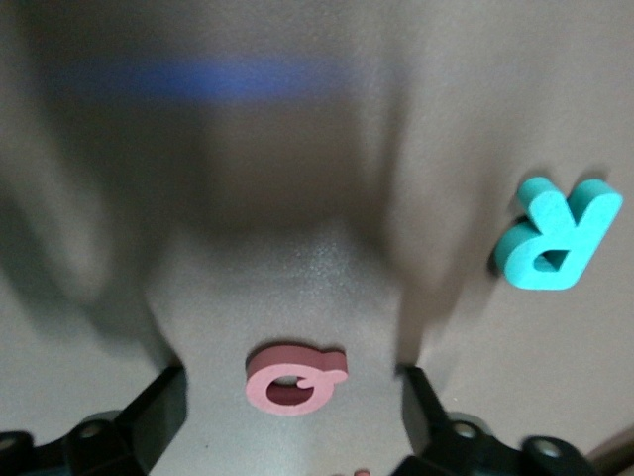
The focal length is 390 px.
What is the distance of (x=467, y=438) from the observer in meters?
0.10

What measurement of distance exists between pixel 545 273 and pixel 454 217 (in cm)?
3.4

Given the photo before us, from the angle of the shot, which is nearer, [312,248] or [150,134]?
[150,134]

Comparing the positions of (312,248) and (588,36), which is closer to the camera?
(588,36)

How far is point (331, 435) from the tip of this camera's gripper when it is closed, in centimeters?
3.1

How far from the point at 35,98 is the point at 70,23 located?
20mm

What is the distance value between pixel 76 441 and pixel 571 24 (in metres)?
0.16

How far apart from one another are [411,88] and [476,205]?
39 mm

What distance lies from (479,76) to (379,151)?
28mm

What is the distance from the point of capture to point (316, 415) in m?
0.16

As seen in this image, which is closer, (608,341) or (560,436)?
(608,341)

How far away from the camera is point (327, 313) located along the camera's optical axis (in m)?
0.13

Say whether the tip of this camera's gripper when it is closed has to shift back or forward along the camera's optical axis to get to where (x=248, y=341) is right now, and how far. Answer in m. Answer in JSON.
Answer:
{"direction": "back", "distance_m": 0.030}

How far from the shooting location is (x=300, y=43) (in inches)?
3.22

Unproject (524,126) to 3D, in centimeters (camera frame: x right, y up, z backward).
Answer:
(5.1, 2.9, -9.5)

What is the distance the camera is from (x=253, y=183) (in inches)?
3.94

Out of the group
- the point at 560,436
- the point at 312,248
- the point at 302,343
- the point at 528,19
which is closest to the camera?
the point at 528,19

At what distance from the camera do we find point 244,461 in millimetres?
181

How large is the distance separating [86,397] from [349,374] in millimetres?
102

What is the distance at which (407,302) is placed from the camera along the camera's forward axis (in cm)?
12.8

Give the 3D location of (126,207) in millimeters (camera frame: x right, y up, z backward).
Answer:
(-52, 9, -102)

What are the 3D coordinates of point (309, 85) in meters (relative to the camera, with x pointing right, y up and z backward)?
(-0.002, 0.035, -0.087)

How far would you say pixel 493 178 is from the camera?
10.3 cm

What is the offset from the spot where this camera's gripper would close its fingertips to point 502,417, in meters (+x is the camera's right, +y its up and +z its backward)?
(0.093, -0.017, -0.008)

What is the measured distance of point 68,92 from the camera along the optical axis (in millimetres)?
85

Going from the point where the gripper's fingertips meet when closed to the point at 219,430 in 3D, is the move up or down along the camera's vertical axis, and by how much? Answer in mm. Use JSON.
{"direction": "down", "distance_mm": 19}

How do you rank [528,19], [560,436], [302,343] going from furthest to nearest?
[560,436], [302,343], [528,19]
